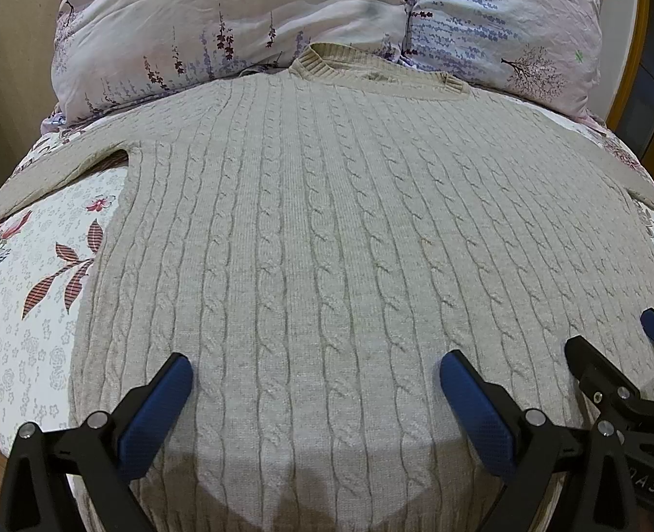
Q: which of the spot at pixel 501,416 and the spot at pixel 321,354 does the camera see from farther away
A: Looks like the spot at pixel 321,354.
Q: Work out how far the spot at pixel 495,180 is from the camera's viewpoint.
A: Maybe 19.1 cm.
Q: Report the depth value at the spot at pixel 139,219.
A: 15.7 cm.
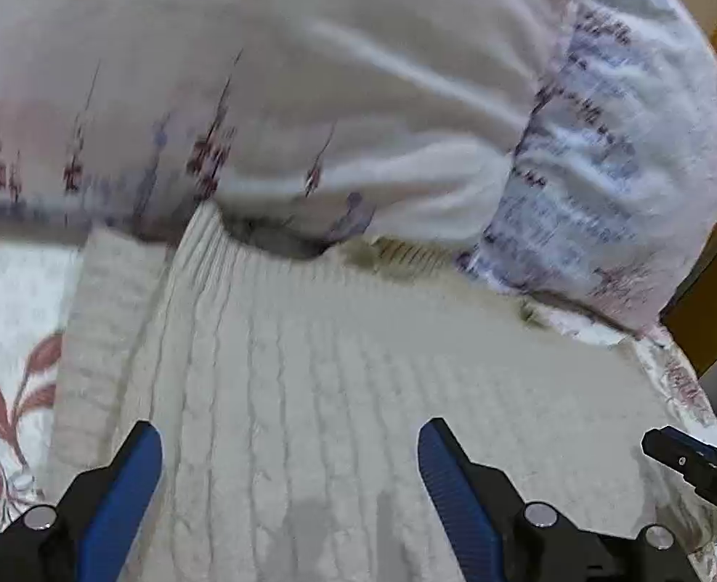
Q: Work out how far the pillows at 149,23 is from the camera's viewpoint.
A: Maybe 14.5 cm.
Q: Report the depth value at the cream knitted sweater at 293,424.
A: 17.0 cm.
